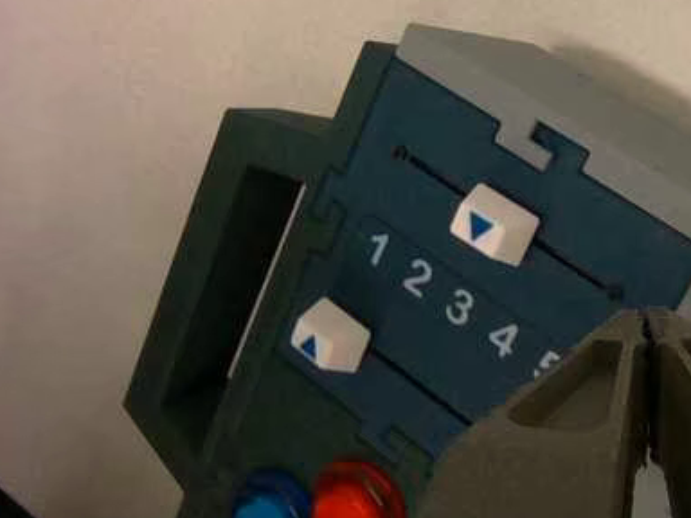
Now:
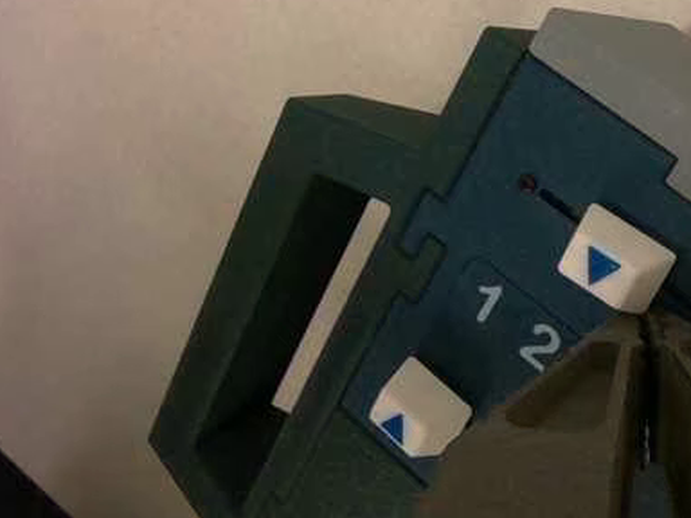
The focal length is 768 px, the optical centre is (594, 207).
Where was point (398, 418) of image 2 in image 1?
[312, 339]
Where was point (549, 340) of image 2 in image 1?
[423, 271]
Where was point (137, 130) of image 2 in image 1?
[115, 172]
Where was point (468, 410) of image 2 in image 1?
[367, 334]
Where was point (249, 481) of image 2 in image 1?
[206, 434]
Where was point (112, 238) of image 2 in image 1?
[93, 269]
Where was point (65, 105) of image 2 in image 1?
[52, 156]
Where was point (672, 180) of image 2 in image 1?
[498, 139]
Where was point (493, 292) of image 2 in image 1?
[382, 239]
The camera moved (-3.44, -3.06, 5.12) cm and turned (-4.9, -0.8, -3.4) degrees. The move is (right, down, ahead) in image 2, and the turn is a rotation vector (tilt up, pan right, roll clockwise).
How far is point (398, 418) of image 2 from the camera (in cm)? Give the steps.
In image 1: (312, 339)
Lens distortion: small
Corrected for the turn = (312, 339) rotated by (4.9, 0.8, 3.4) degrees = (322, 255)
Parallax in y = 255 − 418 = -163 px
Pixels from centre = 255 − 207 = 48 px
Depth = (focal length × move down − pixels from centre × move ahead) / parallax = (768 × (-3.06) − 48 × 5.12) / (-163) = (-2350.08 − 245.76) / (-163) = -2595.84 / (-163) = 15.9 cm
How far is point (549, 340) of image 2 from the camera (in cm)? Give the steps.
In image 1: (423, 271)
Lens distortion: small
Corrected for the turn = (423, 271) rotated by (4.9, 0.8, 3.4) degrees = (433, 195)
Parallax in y = 195 − 340 = -145 px
Pixels from centre = 195 − 207 = -12 px
Depth = (focal length × move down − pixels from centre × move ahead) / parallax = (768 × (-3.06) − (-12) × 5.12) / (-145) = (-2350.08 − (-61.44)) / (-145) = -2288.64 / (-145) = 15.8 cm
